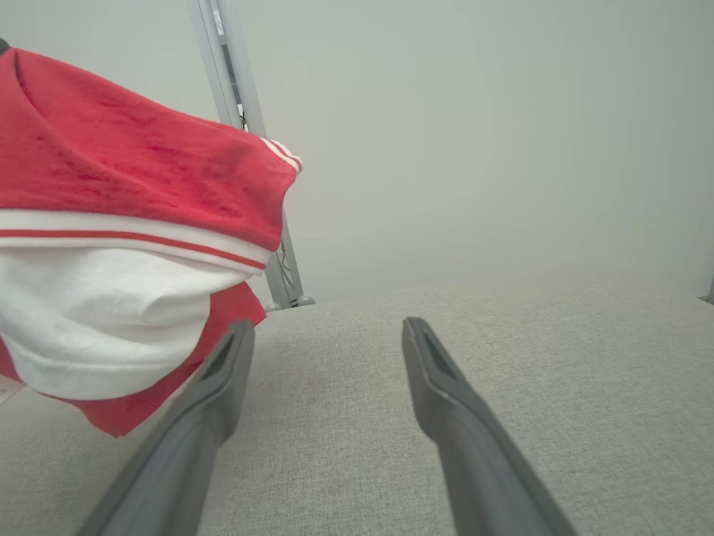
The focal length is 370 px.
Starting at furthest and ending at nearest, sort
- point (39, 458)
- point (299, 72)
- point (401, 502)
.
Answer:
1. point (299, 72)
2. point (39, 458)
3. point (401, 502)

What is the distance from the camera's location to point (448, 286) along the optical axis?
47.3 cm

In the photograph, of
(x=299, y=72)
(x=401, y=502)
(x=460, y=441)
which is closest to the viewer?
(x=460, y=441)

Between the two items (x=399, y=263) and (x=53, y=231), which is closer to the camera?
(x=53, y=231)

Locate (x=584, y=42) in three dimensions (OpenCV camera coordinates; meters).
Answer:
(0.378, -0.374, 0.663)

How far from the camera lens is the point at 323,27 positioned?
2.076 ft

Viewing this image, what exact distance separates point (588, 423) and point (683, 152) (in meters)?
0.745

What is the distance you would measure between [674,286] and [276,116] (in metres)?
0.905

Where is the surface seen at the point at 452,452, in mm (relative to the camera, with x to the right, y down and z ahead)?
(19, 36, 71)

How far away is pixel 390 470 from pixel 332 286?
1.949 ft

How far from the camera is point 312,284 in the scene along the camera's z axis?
2.631 feet

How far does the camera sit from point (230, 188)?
204 millimetres

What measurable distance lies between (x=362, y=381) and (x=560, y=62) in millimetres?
667

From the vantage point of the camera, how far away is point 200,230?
0.185 meters

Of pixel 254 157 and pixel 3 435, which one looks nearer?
pixel 254 157

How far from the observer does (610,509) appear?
0.189 metres

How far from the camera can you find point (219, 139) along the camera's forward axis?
203 mm

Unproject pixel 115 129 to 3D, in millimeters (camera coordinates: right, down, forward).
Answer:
(-124, -71, 184)

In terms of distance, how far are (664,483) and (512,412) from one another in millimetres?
84

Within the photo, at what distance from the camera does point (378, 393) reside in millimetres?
288

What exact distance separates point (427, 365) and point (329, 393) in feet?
0.748

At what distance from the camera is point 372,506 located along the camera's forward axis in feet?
0.665

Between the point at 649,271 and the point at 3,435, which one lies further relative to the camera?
the point at 649,271
